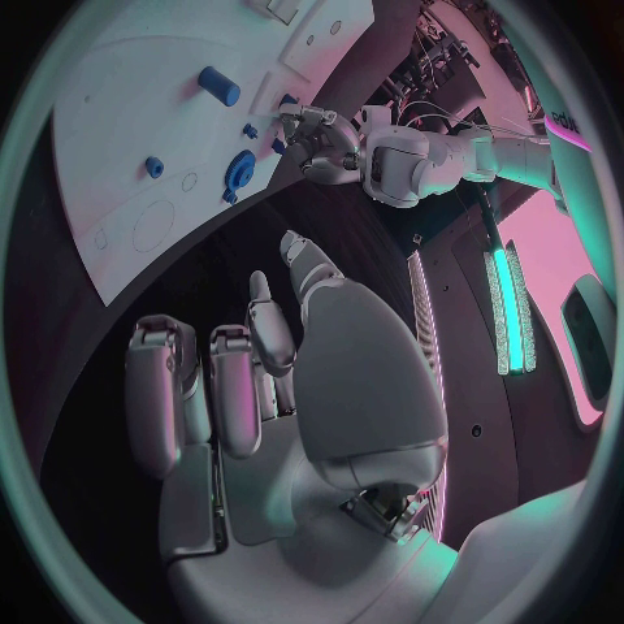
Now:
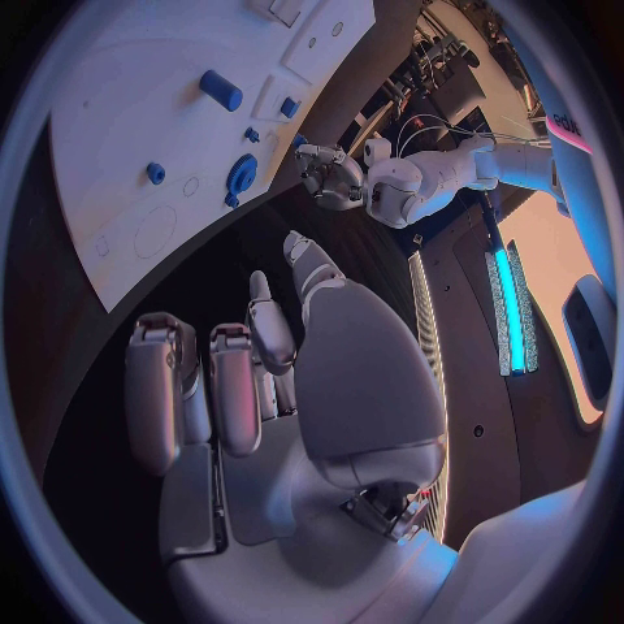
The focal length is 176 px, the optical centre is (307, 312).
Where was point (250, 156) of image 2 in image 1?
[248, 152]
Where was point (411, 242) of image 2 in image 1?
[410, 242]
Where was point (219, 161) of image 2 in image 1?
[217, 157]
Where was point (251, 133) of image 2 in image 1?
[249, 129]
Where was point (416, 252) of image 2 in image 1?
[415, 252]
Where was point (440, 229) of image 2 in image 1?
[439, 229]
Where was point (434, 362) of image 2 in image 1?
[433, 364]
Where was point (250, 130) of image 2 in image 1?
[248, 126]
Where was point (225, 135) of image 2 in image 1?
[223, 131]
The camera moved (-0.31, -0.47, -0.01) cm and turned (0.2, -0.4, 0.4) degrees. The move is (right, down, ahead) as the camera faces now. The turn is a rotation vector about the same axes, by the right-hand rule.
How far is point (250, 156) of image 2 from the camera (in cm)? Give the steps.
Match in image 1: (248, 152)
Lens distortion: too large to triangulate
Depth ≈ 22.5 cm
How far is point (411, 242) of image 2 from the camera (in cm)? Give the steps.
Match in image 1: (410, 242)
Lens distortion: too large to triangulate
Depth ≈ 246.5 cm
